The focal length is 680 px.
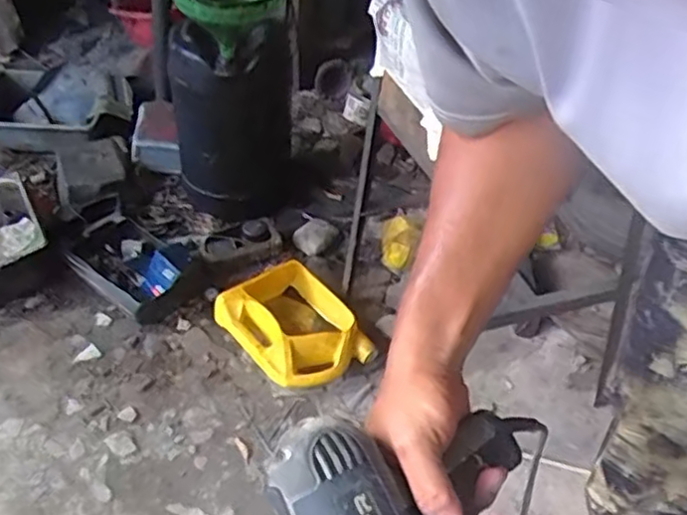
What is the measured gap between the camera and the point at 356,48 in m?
2.149

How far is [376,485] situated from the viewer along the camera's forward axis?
402mm

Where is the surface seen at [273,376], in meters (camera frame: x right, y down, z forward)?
(-0.138, 0.234, 1.334)

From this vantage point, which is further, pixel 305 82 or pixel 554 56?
pixel 305 82

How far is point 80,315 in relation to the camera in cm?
149.2

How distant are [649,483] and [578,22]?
0.526m

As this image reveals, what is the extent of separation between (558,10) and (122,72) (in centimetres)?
198.2

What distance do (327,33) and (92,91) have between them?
0.733 metres

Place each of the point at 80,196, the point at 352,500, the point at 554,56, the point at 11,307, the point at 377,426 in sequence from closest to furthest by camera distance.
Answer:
1. the point at 554,56
2. the point at 352,500
3. the point at 377,426
4. the point at 11,307
5. the point at 80,196

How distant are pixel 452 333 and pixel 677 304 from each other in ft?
0.709

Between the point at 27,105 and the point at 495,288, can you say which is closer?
the point at 495,288

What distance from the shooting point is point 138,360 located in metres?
1.438

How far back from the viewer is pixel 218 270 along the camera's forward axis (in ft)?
5.277

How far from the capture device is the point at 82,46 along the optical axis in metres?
2.431

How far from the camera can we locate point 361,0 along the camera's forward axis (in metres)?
2.155

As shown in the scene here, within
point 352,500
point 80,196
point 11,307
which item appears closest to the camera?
point 352,500

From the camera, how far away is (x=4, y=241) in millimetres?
1579

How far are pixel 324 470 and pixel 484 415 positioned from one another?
0.466ft

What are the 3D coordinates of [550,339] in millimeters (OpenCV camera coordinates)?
(434, 173, 1453)

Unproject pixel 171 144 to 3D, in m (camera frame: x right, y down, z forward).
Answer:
(-0.475, -0.311, 1.868)

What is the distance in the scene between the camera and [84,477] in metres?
1.246

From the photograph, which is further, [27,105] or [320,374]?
[27,105]

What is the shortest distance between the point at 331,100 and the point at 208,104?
0.569 metres
